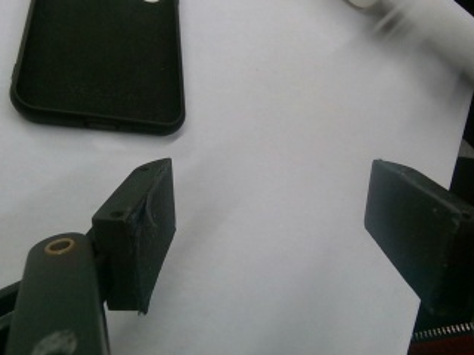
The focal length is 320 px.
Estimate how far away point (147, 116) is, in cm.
16.4
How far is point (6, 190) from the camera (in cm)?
12.8
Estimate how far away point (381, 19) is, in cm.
33.9
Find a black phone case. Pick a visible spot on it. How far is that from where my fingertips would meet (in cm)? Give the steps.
Where the fingertips would meet: pixel (267, 183), depth ≈ 11.2 cm
Black phone case: pixel (98, 76), depth ≈ 16.6 cm
Ahead = object depth - fingertip depth = 16.6 - 11.2 = 5.4 cm
Right of the fingertips ≈ -8.3 cm
Down from the fingertips ≈ -5.5 cm
Straight-line distance = sqrt(ahead^2 + right^2 + down^2) = sqrt(5.4^2 + (-8.3)^2 + (-5.5)^2) = 11.3 cm
